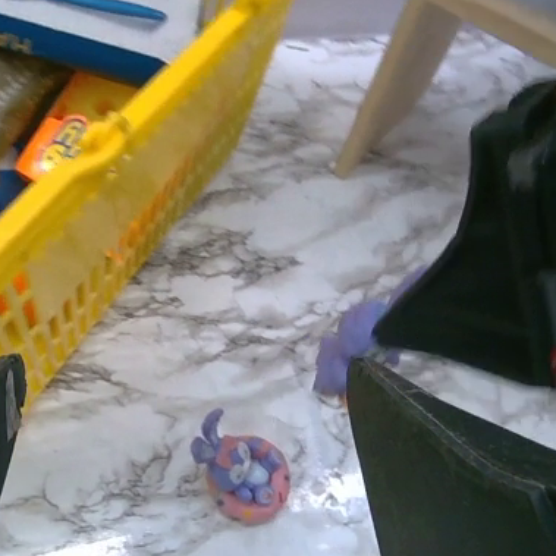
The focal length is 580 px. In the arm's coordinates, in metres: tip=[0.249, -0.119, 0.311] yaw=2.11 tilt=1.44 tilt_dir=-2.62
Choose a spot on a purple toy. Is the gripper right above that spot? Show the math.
Purple toy: at (248, 471)
Where the gripper would land: (148, 553)
Offset right in the picture: about 0.066 m
Offset up in the picture: about 0.049 m
Picture right, in the arm's axes = (cos(yaw), sin(yaw)) = (cos(2.11), sin(2.11)) = (-0.513, 0.858)
Picture up, in the arm's axes = (-sin(yaw), cos(yaw)) = (-0.858, -0.513)
Move = offset right * picture right + offset up * picture up = 0.066 * (-0.513, 0.858) + 0.049 * (-0.858, -0.513) = (-0.076, 0.031) m
Goal = tip + move = (0.249, -0.119) + (-0.076, 0.031) = (0.173, -0.088) m
Length of the move = sqrt((-0.076)^2 + 0.031^2) = 0.082 m
Lined up (within 0.02 m)? 0.082 >= 0.02, so no
